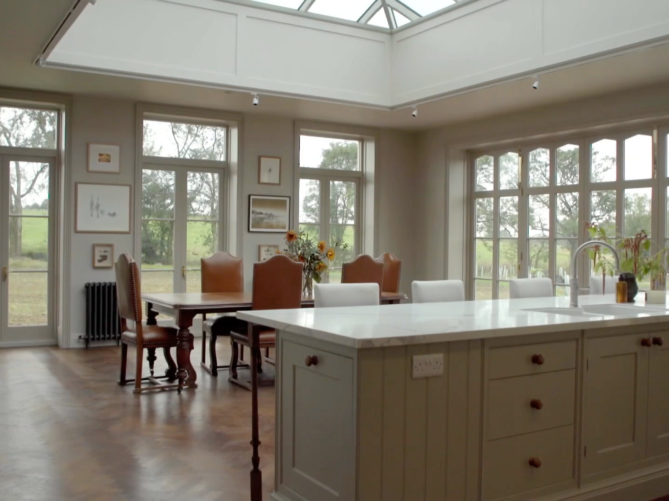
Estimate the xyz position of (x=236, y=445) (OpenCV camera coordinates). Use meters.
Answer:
(-0.57, 1.14, 3.89)

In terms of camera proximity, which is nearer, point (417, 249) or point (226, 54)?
point (226, 54)

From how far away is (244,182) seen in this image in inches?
334

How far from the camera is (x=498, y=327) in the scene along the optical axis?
2702 millimetres

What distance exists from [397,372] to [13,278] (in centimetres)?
640

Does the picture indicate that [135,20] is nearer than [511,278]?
Yes

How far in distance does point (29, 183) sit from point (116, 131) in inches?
44.9

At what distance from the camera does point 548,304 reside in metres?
3.92

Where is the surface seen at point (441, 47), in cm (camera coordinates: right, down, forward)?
(120, -229, 744)

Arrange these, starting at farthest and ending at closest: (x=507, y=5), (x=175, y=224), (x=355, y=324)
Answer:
1. (x=175, y=224)
2. (x=507, y=5)
3. (x=355, y=324)

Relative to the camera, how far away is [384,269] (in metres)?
7.26

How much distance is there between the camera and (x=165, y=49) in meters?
6.81

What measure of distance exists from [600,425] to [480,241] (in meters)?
6.19

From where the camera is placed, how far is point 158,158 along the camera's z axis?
8.19 meters

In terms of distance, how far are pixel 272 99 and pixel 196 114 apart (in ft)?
3.81

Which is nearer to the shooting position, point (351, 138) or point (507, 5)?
point (507, 5)

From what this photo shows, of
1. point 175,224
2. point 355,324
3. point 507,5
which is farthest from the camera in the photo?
point 175,224

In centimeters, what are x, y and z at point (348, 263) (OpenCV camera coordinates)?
(14, 13, 635)

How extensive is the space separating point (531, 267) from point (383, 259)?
7.25ft

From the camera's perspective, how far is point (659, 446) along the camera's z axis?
3296 millimetres

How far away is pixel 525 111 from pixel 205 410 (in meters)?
5.41

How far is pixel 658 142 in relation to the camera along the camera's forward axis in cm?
687

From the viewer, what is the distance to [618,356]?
313 centimetres
